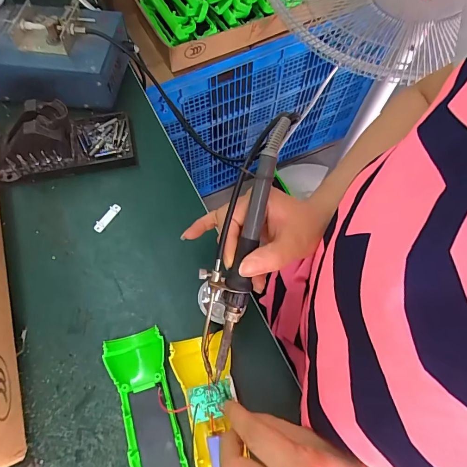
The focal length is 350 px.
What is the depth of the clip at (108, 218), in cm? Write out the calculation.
Edges: (118, 205), (95, 231)
Actual size ≈ 3.9 cm
Apparent size = sqrt((118 - 95)^2 + (231 - 205)^2) = 35 px
Depth = focal length * actual size / apparent size = 350 * 3.9 / 35 = 39.0 cm
